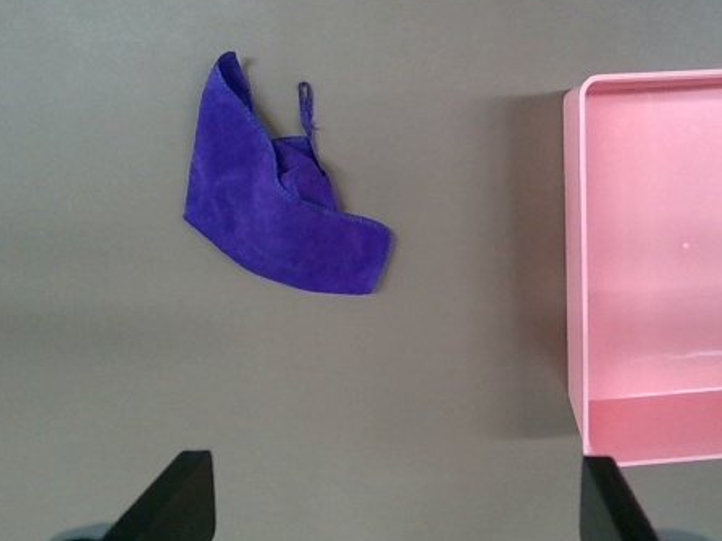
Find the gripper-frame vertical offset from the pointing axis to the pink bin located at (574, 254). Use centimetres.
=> 0.5 up
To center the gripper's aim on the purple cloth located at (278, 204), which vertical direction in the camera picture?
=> up
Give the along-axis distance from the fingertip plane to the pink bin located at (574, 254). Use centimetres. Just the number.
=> 37.0
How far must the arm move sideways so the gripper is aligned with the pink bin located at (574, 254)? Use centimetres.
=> 12.4 to the right
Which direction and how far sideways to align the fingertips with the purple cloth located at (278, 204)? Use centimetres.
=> 12.9 to the left
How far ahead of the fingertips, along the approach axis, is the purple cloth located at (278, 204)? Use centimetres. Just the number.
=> 38.6
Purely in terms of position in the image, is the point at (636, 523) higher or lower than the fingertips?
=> lower
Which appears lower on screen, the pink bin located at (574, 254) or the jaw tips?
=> the jaw tips
